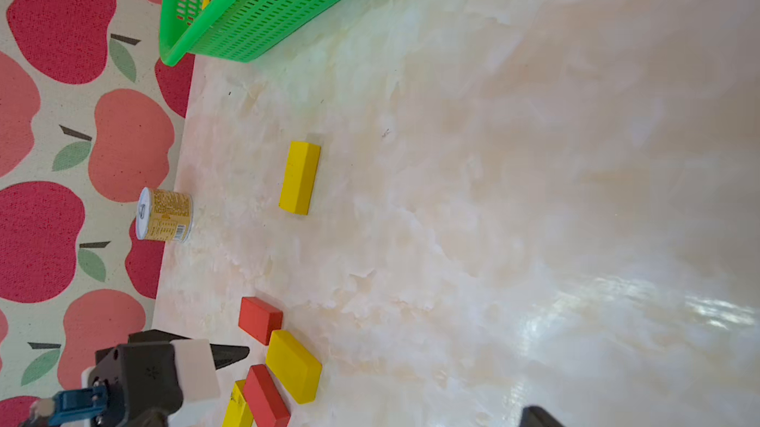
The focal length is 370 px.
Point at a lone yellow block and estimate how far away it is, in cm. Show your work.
Position in the image: (299, 177)
Edges: (292, 212), (307, 142)
Apparent size = √((307 - 292)² + (212 - 142)²) = 72 px
Real size ≈ 6.1 cm
Depth = focal length × real size / apparent size = 370 × 6.1 / 72 = 31.3 cm
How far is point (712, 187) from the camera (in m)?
0.14
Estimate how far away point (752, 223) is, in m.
0.13
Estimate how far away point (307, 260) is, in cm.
32.7
